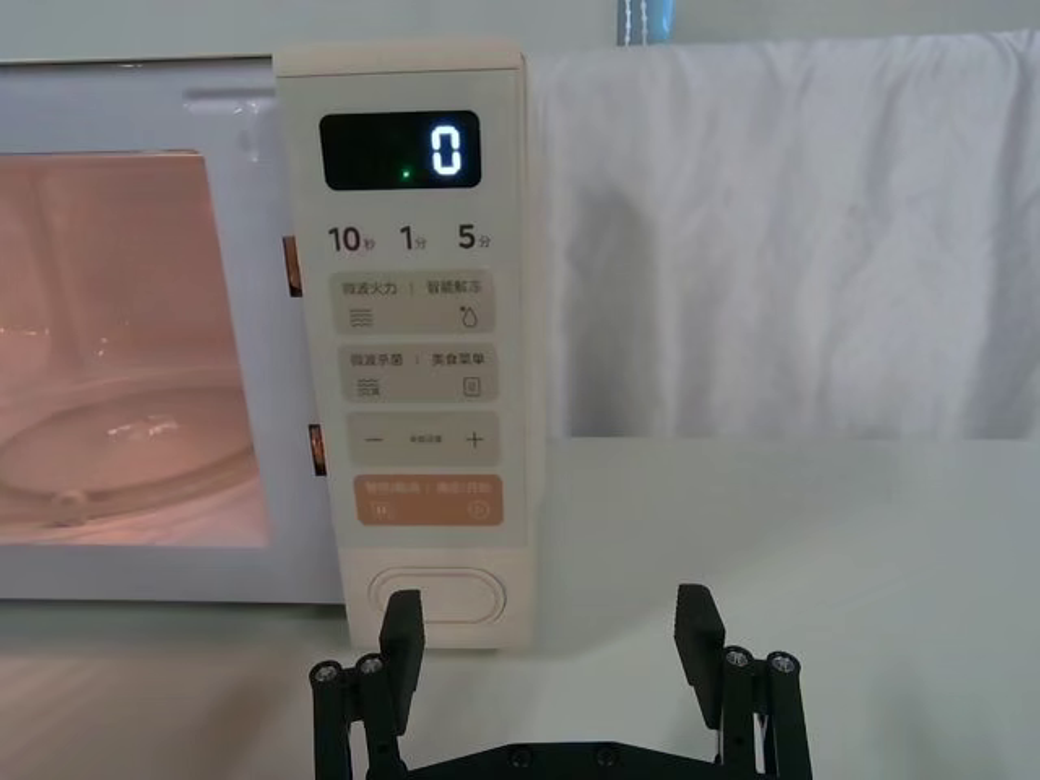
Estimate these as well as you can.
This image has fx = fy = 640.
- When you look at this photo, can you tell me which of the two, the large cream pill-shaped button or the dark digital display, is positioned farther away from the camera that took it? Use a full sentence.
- Ranking the large cream pill-shaped button and the dark digital display by depth, the farther comes out as the large cream pill-shaped button.
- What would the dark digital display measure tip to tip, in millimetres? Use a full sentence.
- The longest side of the dark digital display is approximately 52 millimetres.
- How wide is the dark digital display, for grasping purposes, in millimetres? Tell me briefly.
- For the dark digital display, the width is 23 millimetres.
